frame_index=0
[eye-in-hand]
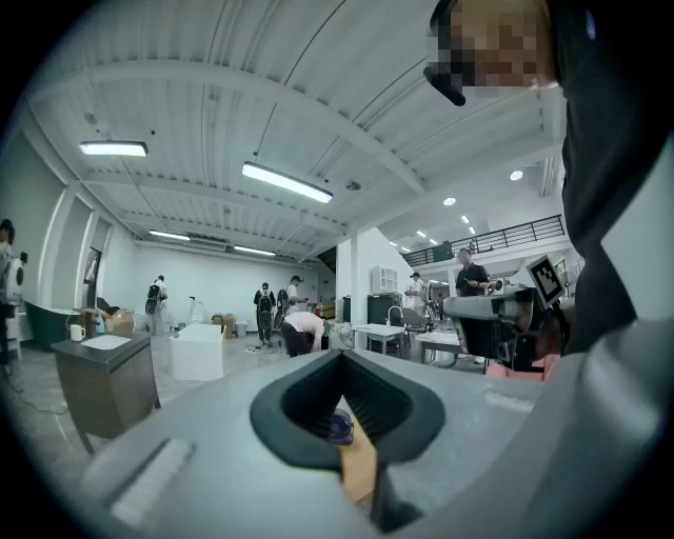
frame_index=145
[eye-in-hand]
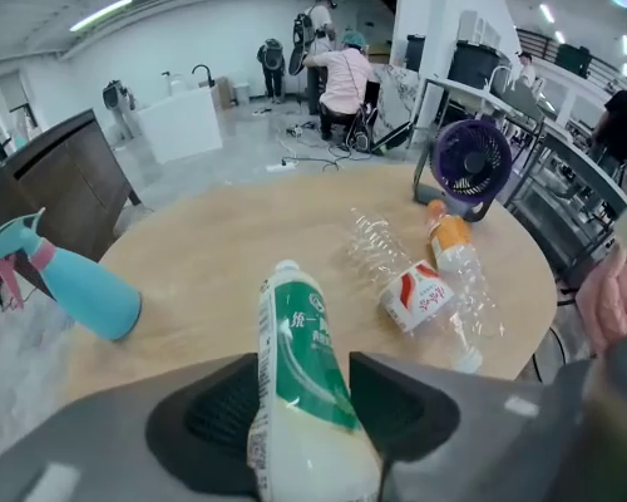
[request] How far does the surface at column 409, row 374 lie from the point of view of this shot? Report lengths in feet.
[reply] 0.2
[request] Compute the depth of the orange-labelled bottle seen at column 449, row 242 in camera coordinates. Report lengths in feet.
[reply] 0.8
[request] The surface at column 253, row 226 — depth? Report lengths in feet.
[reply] 0.9
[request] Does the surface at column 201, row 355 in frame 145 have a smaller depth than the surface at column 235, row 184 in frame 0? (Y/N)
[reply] Y
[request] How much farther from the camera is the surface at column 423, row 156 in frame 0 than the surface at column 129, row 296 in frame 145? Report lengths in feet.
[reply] 4.5
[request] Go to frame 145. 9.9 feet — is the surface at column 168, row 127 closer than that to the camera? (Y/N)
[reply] Y
